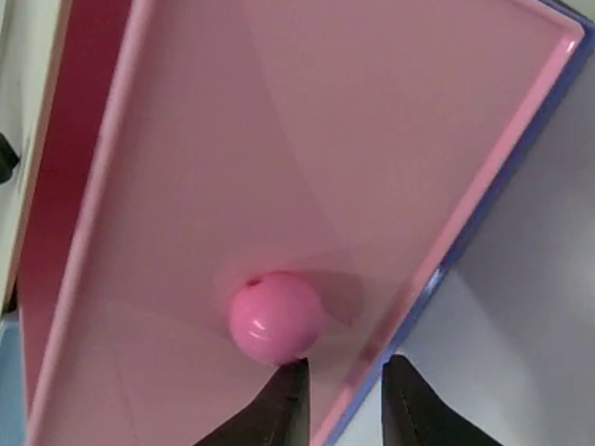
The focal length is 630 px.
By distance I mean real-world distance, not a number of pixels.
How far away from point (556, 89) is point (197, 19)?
0.151 meters

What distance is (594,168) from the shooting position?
0.198m

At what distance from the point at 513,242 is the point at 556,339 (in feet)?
0.132

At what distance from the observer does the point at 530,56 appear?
115 mm

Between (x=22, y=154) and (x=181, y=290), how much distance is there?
0.311 feet

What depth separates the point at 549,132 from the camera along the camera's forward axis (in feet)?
0.712

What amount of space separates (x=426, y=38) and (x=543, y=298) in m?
0.127

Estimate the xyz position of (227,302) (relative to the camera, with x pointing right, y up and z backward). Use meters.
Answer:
(-0.015, -0.017, -0.136)

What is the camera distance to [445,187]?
0.127 metres

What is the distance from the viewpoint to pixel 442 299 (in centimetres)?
25.2

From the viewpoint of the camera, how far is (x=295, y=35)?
0.110m

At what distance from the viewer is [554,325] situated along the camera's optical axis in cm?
20.1

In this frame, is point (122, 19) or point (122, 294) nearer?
point (122, 294)

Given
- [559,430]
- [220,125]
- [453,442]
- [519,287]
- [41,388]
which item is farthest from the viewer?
[519,287]

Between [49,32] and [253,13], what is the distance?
7.8 cm

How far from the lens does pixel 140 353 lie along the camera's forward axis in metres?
0.141

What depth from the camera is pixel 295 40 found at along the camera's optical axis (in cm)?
11.0

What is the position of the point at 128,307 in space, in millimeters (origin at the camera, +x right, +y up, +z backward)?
(-35, -18, -134)

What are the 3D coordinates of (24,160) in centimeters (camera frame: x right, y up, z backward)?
(-7.8, 1.7, -18.8)

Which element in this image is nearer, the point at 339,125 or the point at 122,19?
the point at 339,125

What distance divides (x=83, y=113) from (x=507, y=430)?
17.1 cm

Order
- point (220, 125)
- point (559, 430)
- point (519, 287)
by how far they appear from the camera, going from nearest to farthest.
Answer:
1. point (220, 125)
2. point (559, 430)
3. point (519, 287)

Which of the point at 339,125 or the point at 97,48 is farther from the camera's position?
the point at 97,48
